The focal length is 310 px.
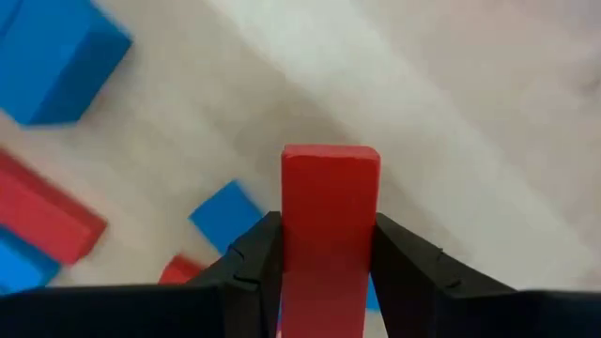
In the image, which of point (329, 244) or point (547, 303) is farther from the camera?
point (329, 244)

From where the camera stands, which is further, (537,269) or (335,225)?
(537,269)

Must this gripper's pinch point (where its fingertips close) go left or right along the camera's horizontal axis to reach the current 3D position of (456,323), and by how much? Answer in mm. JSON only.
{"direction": "right", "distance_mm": 19}

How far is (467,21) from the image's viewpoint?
5.72 inches

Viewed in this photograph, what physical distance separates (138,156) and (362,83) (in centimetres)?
13.0

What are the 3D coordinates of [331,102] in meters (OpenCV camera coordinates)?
(0.015, -0.035, 0.158)

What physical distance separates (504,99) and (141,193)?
0.205m

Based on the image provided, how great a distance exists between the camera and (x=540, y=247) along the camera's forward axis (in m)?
0.167

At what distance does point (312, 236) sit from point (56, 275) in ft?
0.638

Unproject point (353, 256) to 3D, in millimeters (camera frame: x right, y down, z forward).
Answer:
(16, 28, 97)

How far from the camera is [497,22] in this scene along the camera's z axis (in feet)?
0.474

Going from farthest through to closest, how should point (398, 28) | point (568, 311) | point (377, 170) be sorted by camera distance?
point (398, 28) → point (377, 170) → point (568, 311)

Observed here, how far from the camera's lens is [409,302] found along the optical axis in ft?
0.242

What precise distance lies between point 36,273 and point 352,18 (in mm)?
229

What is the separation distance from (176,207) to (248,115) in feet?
0.228

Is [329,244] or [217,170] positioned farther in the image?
[217,170]

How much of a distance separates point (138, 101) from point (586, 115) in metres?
0.233

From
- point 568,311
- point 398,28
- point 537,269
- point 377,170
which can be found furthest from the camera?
point 537,269

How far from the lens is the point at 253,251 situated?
0.235ft

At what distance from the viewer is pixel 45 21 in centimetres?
13.2

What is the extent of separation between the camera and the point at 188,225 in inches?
7.05

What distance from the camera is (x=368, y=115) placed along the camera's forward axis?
6.22 inches

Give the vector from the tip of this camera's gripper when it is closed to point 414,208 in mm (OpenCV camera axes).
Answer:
(52, 3, 58)

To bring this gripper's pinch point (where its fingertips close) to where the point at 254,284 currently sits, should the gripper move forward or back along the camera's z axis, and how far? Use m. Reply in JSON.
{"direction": "back", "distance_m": 0.052}

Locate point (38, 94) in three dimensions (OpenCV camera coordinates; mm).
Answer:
(-122, -35, 139)

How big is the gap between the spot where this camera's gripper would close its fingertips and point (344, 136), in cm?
6.5

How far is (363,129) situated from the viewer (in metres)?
0.160
